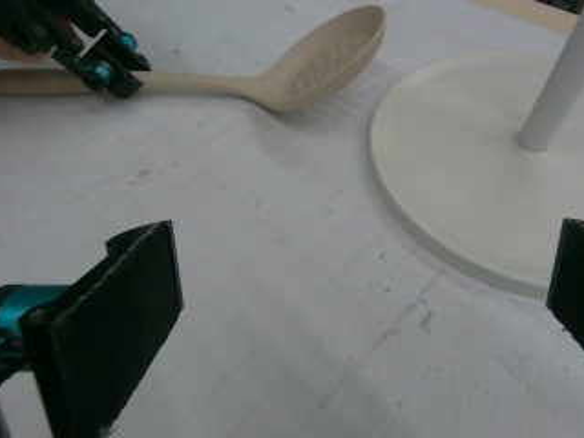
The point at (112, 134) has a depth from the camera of 29.9 centimetres.
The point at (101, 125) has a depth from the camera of 30.6 centimetres.
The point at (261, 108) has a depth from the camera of 30.2 centimetres.
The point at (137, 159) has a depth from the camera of 28.0 centimetres.
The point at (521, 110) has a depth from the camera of 25.8 centimetres.
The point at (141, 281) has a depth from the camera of 7.7 centimetres.
